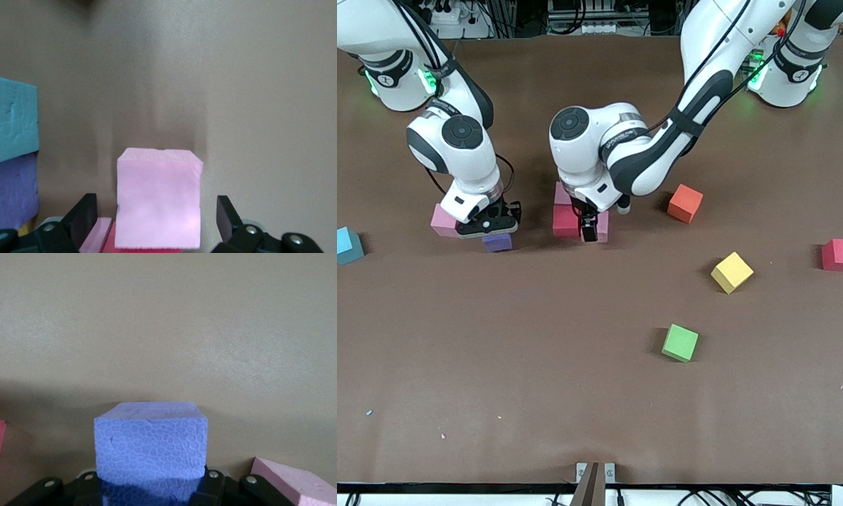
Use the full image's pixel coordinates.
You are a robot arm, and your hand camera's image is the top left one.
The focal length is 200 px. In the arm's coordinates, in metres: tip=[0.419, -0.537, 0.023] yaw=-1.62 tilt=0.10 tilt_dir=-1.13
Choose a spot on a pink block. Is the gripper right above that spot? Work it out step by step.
Pink block: pixel (158, 205)
Where the gripper would land: (157, 205)
Gap right in the image ≈ 0.000 m
Gap up in the image ≈ 0.013 m
Image right, in the arm's axes = (cos(yaw), sin(yaw)) = (cos(-1.62), sin(-1.62)) = (-0.049, -0.999)
Image up, in the arm's axes = (-sin(yaw), cos(yaw)) = (0.999, -0.049)
Move = gap right × image right + gap up × image up = 0.000 × (-0.049, -0.999) + 0.013 × (0.999, -0.049) = (0.013, -0.001) m
Goal = tip + move = (0.419, -0.537) + (0.013, -0.001) = (0.432, -0.538) m
Length of the move = √(0.013² + (-0.001)²) = 0.013 m
Lined up (within 0.02 m)? 0.013 < 0.02, so yes
